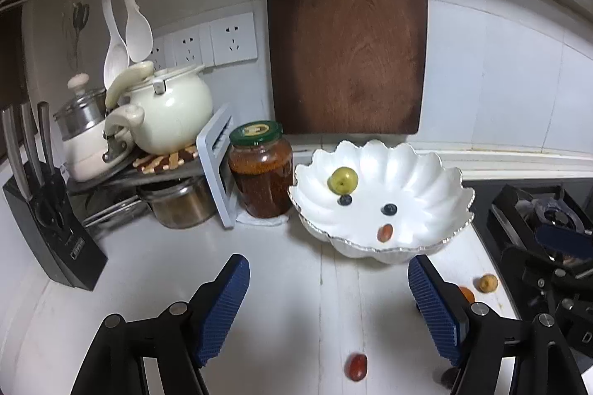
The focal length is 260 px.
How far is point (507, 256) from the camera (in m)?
0.13
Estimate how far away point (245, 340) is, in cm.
24.7
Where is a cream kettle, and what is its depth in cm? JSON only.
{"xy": [169, 108], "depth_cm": 30.7}
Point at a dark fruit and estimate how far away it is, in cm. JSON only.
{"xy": [357, 366], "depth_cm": 21.0}
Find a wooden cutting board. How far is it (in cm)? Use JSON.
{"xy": [348, 7], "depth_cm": 33.0}
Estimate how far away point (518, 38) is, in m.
0.35
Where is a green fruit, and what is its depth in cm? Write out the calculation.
Pixel: (344, 181)
Edges: (334, 192), (353, 170)
Apparent span = sqrt((353 - 334)^2 + (192 - 170)^2) = 29 px
Physical span ≈ 5.1 cm
Distance = focal length * physical span / apparent span = 260 * 5.1 / 29 = 45.7 cm
